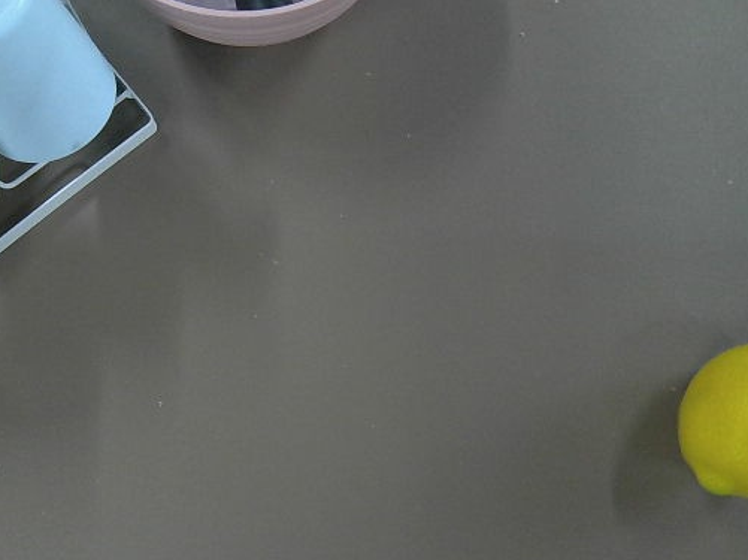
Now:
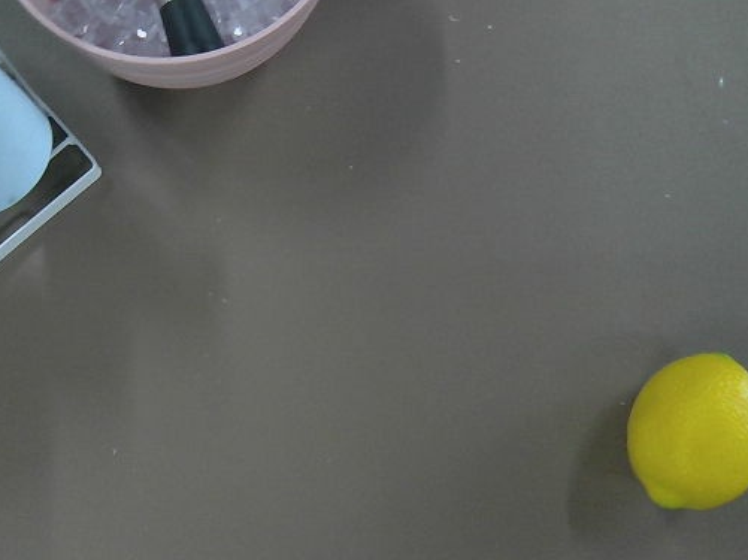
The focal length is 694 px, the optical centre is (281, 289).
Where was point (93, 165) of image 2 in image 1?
[150, 119]
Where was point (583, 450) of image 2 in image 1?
[629, 432]
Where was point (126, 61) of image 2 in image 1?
[191, 12]
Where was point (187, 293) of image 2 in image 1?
[237, 253]
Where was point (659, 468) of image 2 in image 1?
[710, 453]
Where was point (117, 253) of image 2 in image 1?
[169, 209]
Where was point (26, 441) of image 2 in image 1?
[72, 389]
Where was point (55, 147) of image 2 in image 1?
[117, 97]
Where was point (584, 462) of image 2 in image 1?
[630, 444]
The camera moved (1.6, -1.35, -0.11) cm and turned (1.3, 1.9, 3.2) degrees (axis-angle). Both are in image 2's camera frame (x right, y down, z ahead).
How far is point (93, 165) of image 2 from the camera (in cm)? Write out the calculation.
In image 1: (150, 119)
Lens distortion: small
Corrected for the turn = (150, 119) rotated by (-1.3, -1.9, -3.2) degrees = (118, 143)
Parallax in x = 118 - 93 = 25 px
Pixels from centre = 118 - 281 = -163 px
Depth = (focal length * move right - pixels from centre * move ahead) / parallax = (694 * 1.6 - (-163) * (-0.11)) / 25 = (1110.4 - 17.93) / 25 = 1092.47 / 25 = 43.7 cm
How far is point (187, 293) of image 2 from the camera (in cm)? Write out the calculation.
In image 1: (237, 253)
Lens distortion: small
Corrected for the turn = (237, 253) rotated by (-1.3, -1.9, -3.2) degrees = (212, 272)
Parallax in x = 212 - 187 = 25 px
Pixels from centre = 212 - 281 = -69 px
Depth = (focal length * move right - pixels from centre * move ahead) / parallax = (694 * 1.6 - (-69) * (-0.11)) / 25 = (1110.4 - 7.59) / 25 = 1102.81 / 25 = 44.1 cm
